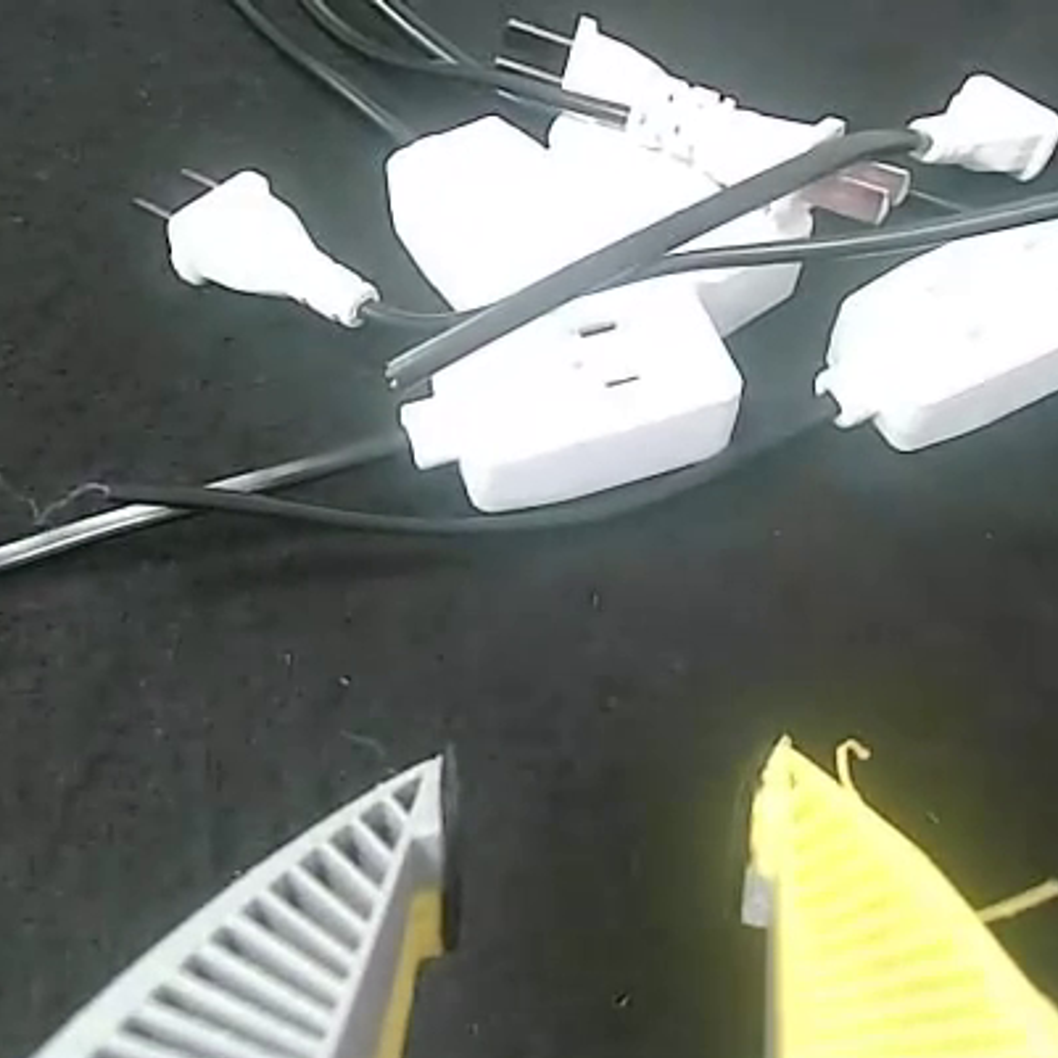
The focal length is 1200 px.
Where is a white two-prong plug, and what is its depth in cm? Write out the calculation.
Position in the image: (238, 238)
Endpoints: (225, 286), (297, 213)
Span in the image = sqrt((297 - 225)**2 + (286 - 213)**2) = 103 px
Physical span ~ 1.9 cm
Depth = focal length * physical span / span in the image = 1200 * 1.9 / 103 = 22.1 cm
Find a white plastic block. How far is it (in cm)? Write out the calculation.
Position in the image: (618, 389)
Endpoints: (415, 455), (726, 351)
Span in the image = sqrt((726 - 415)**2 + (455 - 351)**2) = 328 px
Physical span ~ 5.6 cm
Depth = focal length * physical span / span in the image = 1200 * 5.6 / 328 = 20.5 cm
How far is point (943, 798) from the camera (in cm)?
18.7
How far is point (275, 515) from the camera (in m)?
0.20
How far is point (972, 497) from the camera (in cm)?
21.7
